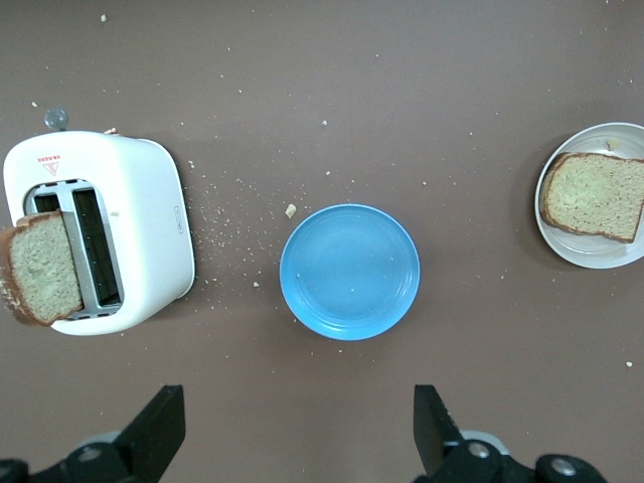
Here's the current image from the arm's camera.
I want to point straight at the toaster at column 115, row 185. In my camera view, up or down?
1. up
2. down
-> 1
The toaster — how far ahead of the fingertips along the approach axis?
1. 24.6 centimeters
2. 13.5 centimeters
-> 1
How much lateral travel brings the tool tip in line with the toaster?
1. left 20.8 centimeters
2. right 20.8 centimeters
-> 1
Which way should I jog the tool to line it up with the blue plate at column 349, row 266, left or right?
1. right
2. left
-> 1
